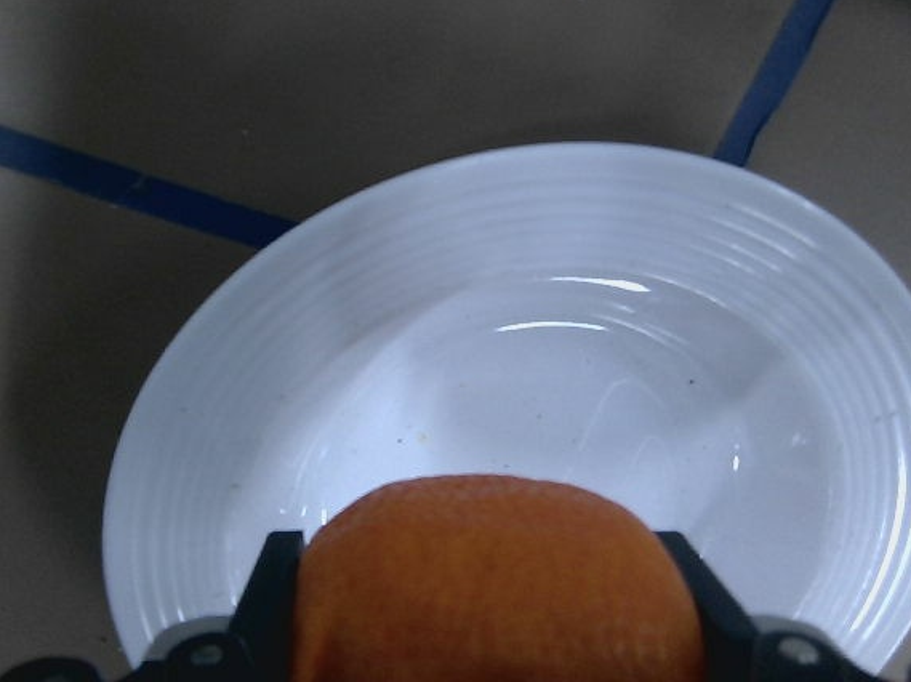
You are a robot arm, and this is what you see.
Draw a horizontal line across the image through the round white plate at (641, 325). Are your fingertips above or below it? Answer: Below
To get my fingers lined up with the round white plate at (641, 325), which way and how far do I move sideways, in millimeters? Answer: Right 45 mm
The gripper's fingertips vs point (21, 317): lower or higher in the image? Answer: Lower
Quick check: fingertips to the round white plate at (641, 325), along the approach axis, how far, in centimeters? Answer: 3.3 cm
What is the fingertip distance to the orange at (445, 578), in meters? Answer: 0.029 m
